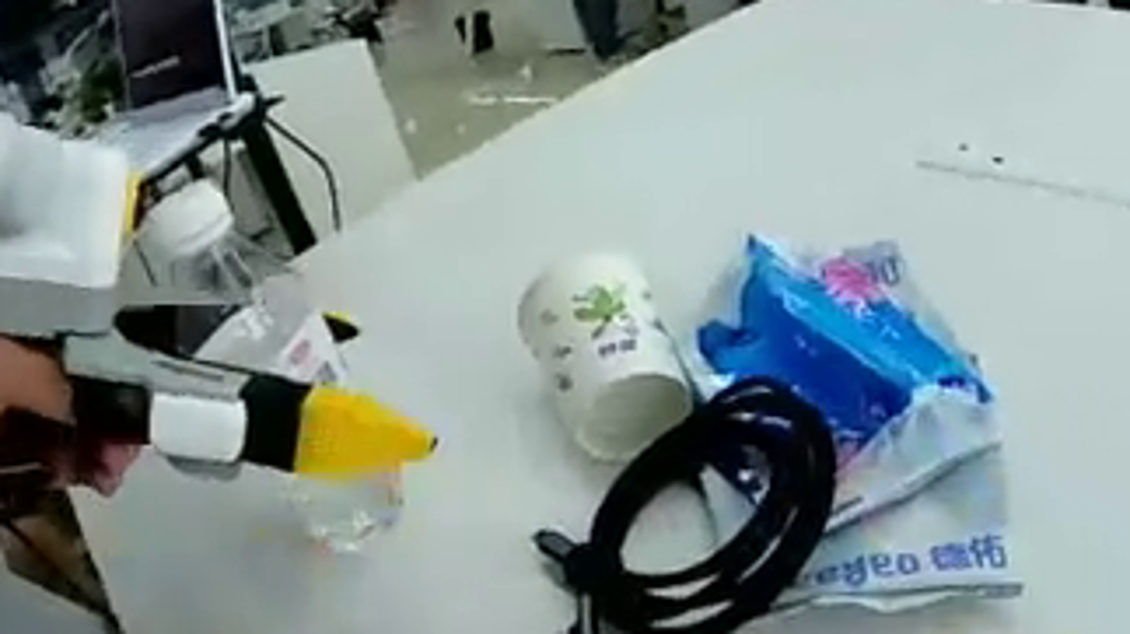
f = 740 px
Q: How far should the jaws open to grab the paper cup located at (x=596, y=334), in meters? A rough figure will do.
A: 0.05 meters
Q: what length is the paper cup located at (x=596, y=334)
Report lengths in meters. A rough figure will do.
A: 0.09 meters
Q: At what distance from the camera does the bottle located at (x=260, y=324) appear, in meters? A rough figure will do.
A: 0.27 meters
